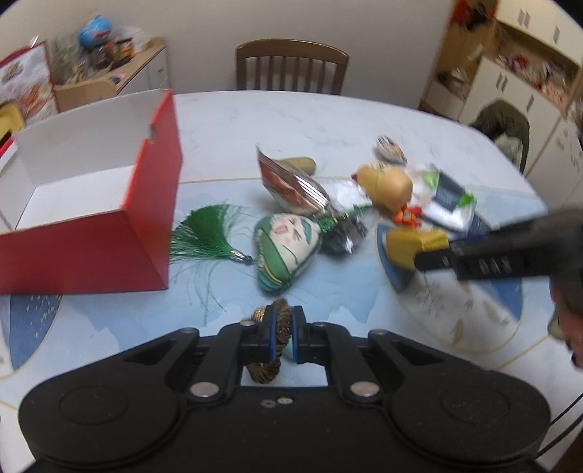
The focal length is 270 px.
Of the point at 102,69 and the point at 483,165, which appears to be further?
the point at 102,69

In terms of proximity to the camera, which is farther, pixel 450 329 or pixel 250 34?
pixel 250 34

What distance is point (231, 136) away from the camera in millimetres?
399

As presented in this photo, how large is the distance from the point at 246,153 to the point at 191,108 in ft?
0.657

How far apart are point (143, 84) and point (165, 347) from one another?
0.887 metres

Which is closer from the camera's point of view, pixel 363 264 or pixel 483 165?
pixel 363 264

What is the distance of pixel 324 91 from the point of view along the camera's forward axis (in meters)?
1.045

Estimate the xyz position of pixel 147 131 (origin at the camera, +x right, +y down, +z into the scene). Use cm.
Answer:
(-18.5, -15.5, 30.2)

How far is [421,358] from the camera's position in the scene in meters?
0.076

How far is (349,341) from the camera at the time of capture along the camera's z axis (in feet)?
0.298

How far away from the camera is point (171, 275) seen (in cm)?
24.7

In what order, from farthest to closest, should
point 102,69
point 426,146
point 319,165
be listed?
point 102,69 → point 426,146 → point 319,165

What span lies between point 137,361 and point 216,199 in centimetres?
26.0

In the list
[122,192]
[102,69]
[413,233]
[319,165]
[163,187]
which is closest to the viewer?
[413,233]

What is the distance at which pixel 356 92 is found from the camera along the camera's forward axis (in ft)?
3.804

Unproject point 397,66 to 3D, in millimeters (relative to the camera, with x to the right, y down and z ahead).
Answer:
(549, -905, 1045)

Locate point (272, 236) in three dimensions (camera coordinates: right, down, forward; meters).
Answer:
(-0.013, -0.011, 0.236)

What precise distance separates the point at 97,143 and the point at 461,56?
316.0 centimetres

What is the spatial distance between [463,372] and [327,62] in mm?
1170

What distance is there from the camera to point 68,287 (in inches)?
7.98

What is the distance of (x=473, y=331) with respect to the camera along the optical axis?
240mm

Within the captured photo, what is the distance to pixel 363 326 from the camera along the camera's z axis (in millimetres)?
237
